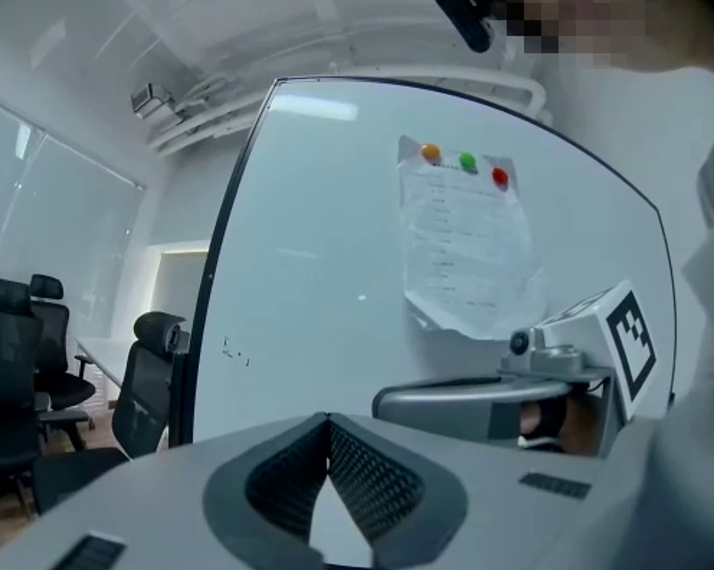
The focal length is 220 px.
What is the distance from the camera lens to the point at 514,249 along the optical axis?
0.277m

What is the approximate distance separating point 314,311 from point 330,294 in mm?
29

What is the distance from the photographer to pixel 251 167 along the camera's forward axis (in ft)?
0.986

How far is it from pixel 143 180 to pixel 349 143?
2.573m

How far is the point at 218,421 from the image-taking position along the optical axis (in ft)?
0.725

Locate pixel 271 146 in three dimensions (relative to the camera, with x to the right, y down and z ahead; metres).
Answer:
(-0.132, -0.232, 0.310)

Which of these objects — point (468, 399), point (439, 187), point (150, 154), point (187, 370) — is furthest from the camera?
point (150, 154)

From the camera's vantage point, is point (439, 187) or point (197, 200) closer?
point (439, 187)

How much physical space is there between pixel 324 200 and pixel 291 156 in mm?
104

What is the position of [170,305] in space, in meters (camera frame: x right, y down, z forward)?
(-1.695, 0.161, 1.552)

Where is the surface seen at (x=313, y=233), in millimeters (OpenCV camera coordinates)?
(-56, -68, 277)

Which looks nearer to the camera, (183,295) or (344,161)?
(344,161)

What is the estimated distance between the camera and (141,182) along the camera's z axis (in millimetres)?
1476

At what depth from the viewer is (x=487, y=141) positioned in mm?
328

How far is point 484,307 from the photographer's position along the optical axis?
25.0cm

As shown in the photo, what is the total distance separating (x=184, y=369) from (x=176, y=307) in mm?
1898

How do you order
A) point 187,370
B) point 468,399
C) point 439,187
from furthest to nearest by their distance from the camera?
1. point 439,187
2. point 187,370
3. point 468,399

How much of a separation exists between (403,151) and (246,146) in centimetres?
25.5

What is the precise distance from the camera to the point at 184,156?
184.1cm

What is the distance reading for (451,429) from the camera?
0.091m

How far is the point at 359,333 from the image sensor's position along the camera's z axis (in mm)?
253

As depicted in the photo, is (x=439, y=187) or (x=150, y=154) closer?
(x=439, y=187)

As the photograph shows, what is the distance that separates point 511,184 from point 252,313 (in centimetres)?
43.5
